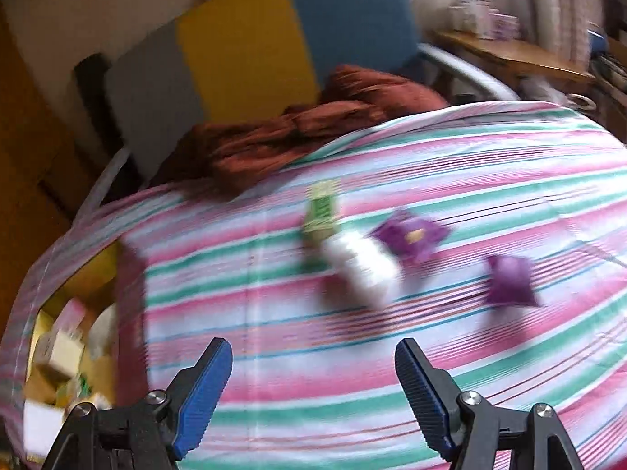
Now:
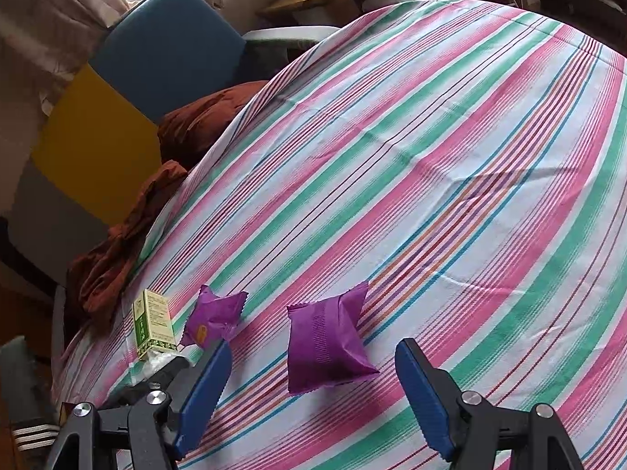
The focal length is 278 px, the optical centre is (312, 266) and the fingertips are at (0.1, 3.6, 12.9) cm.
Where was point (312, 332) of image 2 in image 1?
[518, 271]
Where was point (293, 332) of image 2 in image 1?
[502, 266]
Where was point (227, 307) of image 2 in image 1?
[432, 231]
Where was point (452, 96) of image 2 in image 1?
[587, 193]
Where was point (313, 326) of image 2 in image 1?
[518, 268]
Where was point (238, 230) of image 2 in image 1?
[434, 187]
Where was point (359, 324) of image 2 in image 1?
[529, 280]
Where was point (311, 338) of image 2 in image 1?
[518, 272]
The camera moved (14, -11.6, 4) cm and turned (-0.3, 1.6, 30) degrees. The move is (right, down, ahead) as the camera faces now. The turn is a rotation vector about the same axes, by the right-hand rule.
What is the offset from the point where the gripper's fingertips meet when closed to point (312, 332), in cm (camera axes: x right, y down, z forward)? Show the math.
In image 1: (518, 271)
Lens distortion: too large to triangulate
Estimated depth ≈ 14.4 cm
Right of the camera = (x - centre x) × depth / focal length = (312 - 312) × 14.4 / 278 = 0.0 cm
Down from the camera = (y - centre y) × depth / focal length = (332 - 266) × 14.4 / 278 = 3.4 cm
From the fingertips = (right, down, depth) - fingertips = (0.0, 3.4, 14.4) - (0.1, 3.6, 12.9) = (-0.1, -0.2, 1.5) cm
Would closing now pinch that exact spot? maybe
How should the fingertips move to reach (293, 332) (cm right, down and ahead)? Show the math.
In image 1: (502, 266)
Lens distortion: too large to triangulate
Estimated depth ≈ 15.2 cm
Right of the camera = (x - centre x) × depth / focal length = (293 - 312) × 15.2 / 278 = -1.0 cm
Down from the camera = (y - centre y) × depth / focal length = (332 - 266) × 15.2 / 278 = 3.6 cm
From the fingertips = (right, down, depth) - fingertips = (-1.0, 3.6, 15.2) - (0.1, 3.6, 12.9) = (-1.1, 0.0, 2.3) cm
Would closing now pinch that exact spot? no
